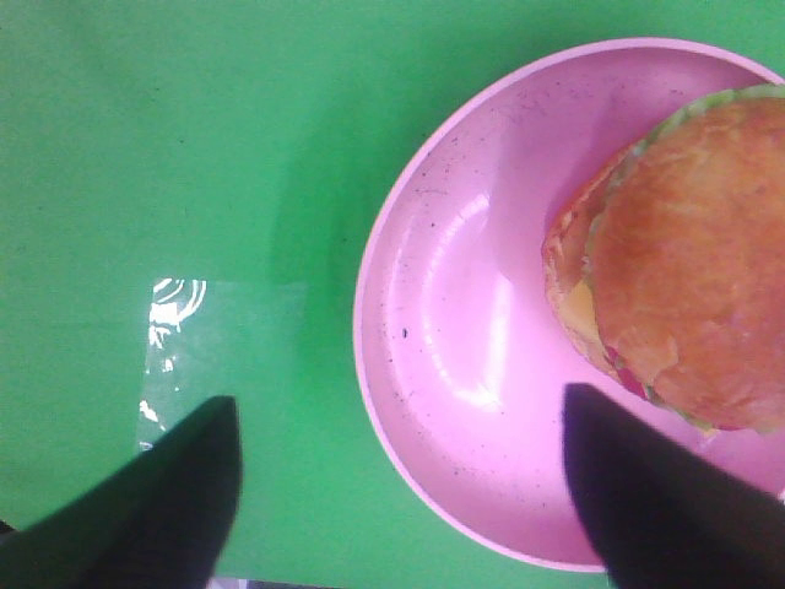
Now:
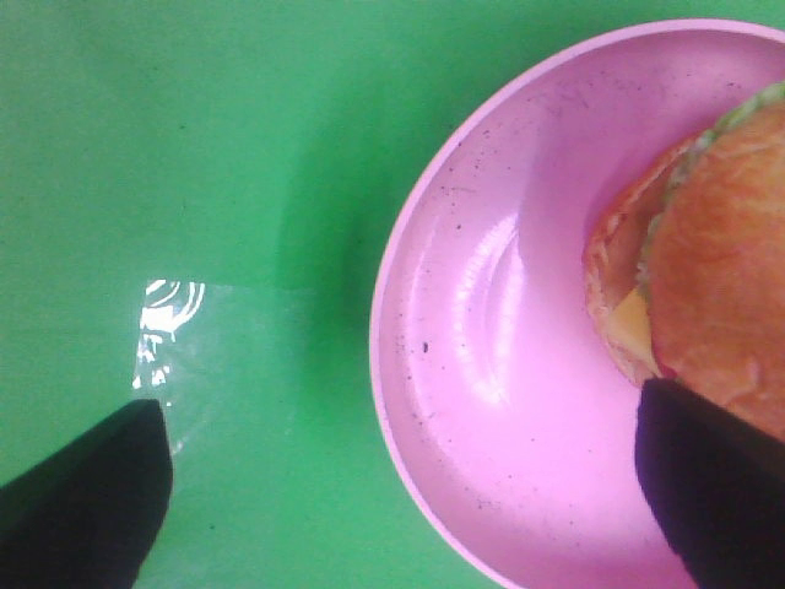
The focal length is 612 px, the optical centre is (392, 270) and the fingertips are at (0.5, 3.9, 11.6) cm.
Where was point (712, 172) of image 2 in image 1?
[641, 178]
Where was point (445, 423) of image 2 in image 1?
[424, 400]
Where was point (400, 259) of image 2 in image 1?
[380, 255]
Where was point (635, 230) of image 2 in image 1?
[585, 225]
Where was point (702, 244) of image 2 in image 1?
[631, 241]
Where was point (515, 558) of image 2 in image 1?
[487, 517]
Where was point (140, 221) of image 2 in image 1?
[146, 225]
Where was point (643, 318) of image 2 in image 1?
[589, 304]
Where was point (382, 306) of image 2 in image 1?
[365, 297]
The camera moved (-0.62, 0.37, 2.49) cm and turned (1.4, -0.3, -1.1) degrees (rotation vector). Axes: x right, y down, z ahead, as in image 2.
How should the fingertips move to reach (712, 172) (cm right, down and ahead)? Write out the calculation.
In image 1: (641, 178)
Lens distortion: small
Corrected for the turn = (641, 178) rotated by (-1.4, 0.3, 1.1) degrees = (645, 198)
Shift in x = 645 - 712 = -67 px
Pixels from centre = 645 - 392 = 253 px
Depth = (focal length * move right - pixels from centre * move ahead) / shift = (612 * (-0.62) - 253 * 2.49) / (-67) = (-379.44 - 629.97) / (-67) = -1009.41 / (-67) = 15.1 cm
Right of the camera = (x - centre x) * depth / focal length = (712 - 392) * 15.1 / 612 = 7.9 cm
Down from the camera = (y - centre y) * depth / focal length = (172 - 270) * 15.1 / 612 = -2.4 cm
From the fingertips = (right, down, depth) - fingertips = (7.9, -2.4, 15.1) - (0.5, 3.9, 11.6) = (7.4, -6.3, 3.5) cm
If I closed now, would that point be between the fingertips? no
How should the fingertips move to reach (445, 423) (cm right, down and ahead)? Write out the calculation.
In image 1: (424, 400)
Lens distortion: small
Corrected for the turn = (424, 400) rotated by (-1.4, 0.3, 1.1) degrees = (425, 416)
Shift in x = 425 - 445 = -20 px
Pixels from centre = 425 - 392 = 33 px
Depth = (focal length * move right - pixels from centre * move ahead) / shift = (612 * (-0.62) - 33 * 2.49) / (-20) = (-379.44 - 82.17) / (-20) = -461.61 / (-20) = 23.1 cm
Right of the camera = (x - centre x) * depth / focal length = (445 - 392) * 23.1 / 612 = 2.0 cm
Down from the camera = (y - centre y) * depth / focal length = (423 - 270) * 23.1 / 612 = 5.8 cm
From the fingertips = (right, down, depth) - fingertips = (2.0, 5.8, 23.1) - (0.5, 3.9, 11.6) = (1.5, 1.9, 11.5) cm
If I closed now, would that point be between the fingertips? no
